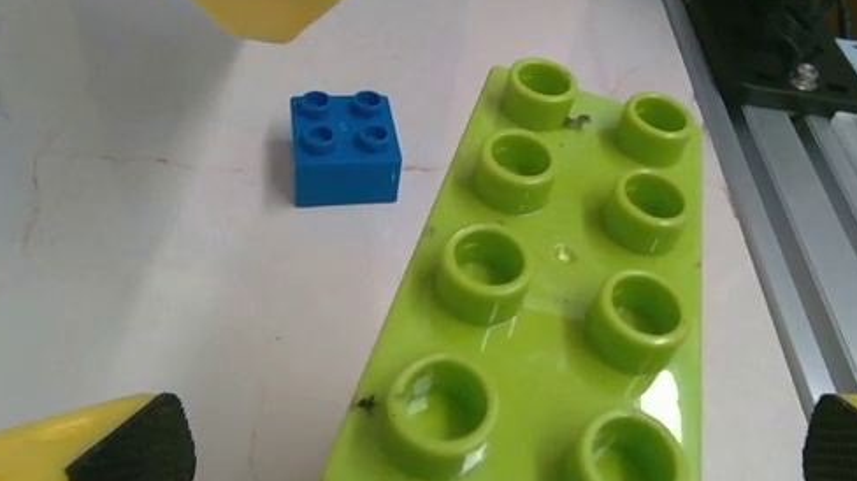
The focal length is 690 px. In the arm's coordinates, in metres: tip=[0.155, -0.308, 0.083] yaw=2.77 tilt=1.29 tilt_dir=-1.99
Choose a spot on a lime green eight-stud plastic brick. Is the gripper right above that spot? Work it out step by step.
Lime green eight-stud plastic brick: pixel (548, 336)
Going straight down, the gripper lands at: (498, 431)
Gap right in the image ≈ -0.001 m
Gap up in the image ≈ -0.007 m, ignoring height (the point only appears above the landing spot because of the viewpoint)
Image right, in the arm's axes = (cos(yaw), sin(yaw)) = (cos(2.77), sin(2.77)) = (-0.932, 0.363)
Image up, in the arm's axes = (-sin(yaw), cos(yaw)) = (-0.363, -0.932)
Move = gap right · image right + gap up · image up = -0.001 · (-0.932, 0.363) + (-0.007) · (-0.363, -0.932) = (0.003, 0.006) m
Target = tip + move = (0.155, -0.308) + (0.003, 0.006) = (0.158, -0.302) m
Length of the move = √(0.003² + 0.006²) = 0.007 m
Lined up (within 0.02 m)? 0.007 < 0.02, so yes
